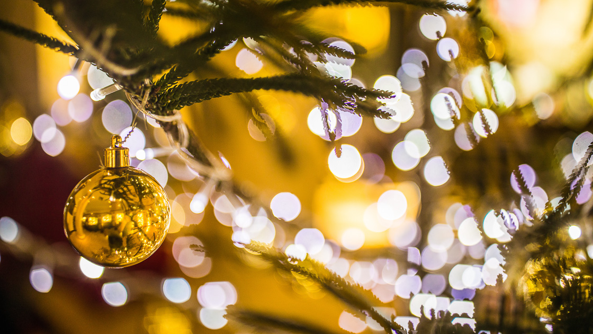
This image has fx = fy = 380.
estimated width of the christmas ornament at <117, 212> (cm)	6.5
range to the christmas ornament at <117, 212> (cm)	23.7
